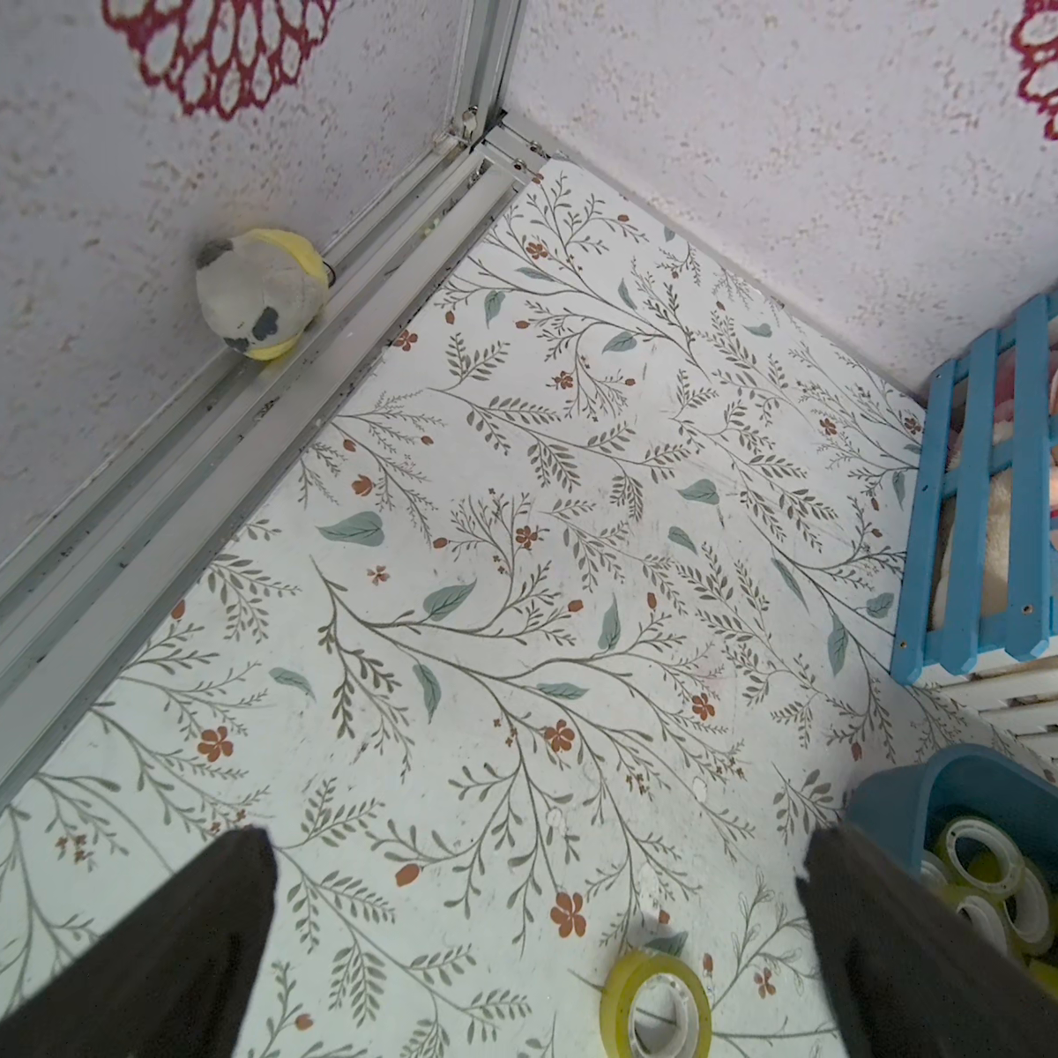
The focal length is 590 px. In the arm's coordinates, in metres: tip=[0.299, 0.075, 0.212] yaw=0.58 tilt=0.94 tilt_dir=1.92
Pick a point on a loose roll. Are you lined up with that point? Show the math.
Loose roll: pixel (659, 1002)
Going straight down, the gripper lands at: (422, 831)
Error right in the image ≈ 0.115 m
Error up in the image ≈ -0.068 m
Image right, in the arm's axes = (cos(yaw), sin(yaw)) = (cos(0.58), sin(0.58)) = (0.836, 0.548)
Image up, in the arm's axes = (-sin(yaw), cos(yaw)) = (-0.548, 0.836)
Move = error right × image right + error up × image up = 0.115 × (0.836, 0.548) + (-0.068) × (-0.548, 0.836) = (0.133, 0.006) m
Goal = tip + move = (0.299, 0.075) + (0.133, 0.006) = (0.432, 0.081) m
Length of the move = √(0.133² + 0.006²) = 0.133 m
Lined up (within 0.02 m)? 0.133 ≥ 0.02, so no
